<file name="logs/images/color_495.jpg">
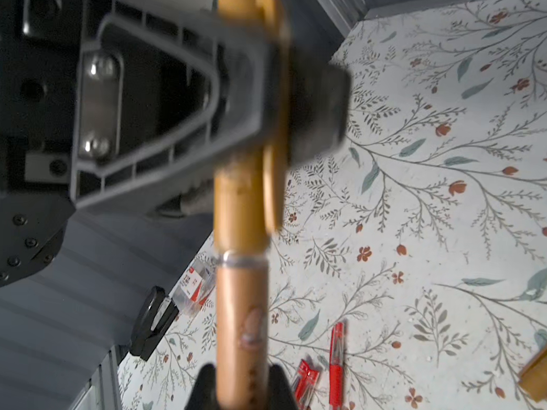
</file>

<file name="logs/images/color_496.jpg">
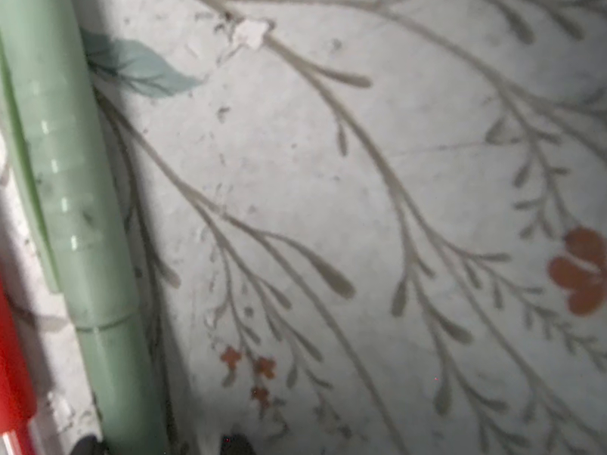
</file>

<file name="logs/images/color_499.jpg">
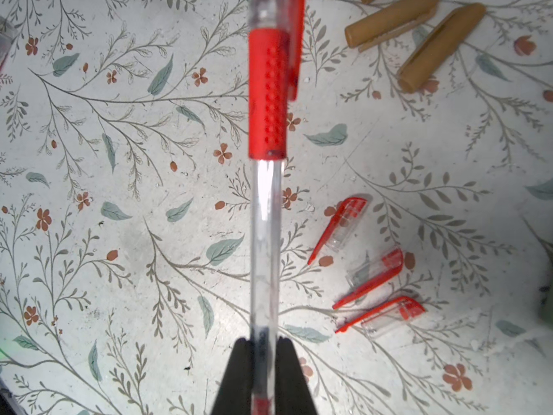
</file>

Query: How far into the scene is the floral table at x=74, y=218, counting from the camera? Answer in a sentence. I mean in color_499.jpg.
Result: The z-distance from the camera to the floral table at x=74, y=218 is 23.6 cm.
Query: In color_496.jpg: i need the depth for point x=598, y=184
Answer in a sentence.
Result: Measured from the camera, point x=598, y=184 is 9.5 cm away.
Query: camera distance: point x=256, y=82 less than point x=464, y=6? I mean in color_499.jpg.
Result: Yep
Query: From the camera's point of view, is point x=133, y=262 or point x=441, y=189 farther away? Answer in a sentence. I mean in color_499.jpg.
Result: Comparing point x=441, y=189 with point x=133, y=262, the object at greater depth is point x=133, y=262.
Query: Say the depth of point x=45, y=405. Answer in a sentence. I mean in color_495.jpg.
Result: As far as I can tell, point x=45, y=405 is 62.3 cm from the camera.
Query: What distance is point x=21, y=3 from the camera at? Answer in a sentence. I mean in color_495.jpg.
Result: Along the camera's viewing axis, point x=21, y=3 is 9.7 cm out.
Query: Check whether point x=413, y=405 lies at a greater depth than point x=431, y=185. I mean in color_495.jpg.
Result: Nope
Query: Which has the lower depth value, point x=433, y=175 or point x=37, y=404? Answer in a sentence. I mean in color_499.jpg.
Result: Weighing point x=433, y=175 against point x=37, y=404 for camera distance, the nearer is point x=433, y=175.
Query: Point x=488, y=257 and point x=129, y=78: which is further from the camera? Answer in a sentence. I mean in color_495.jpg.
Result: Ranking point x=488, y=257 and point x=129, y=78 by depth, the farther comes out as point x=488, y=257.
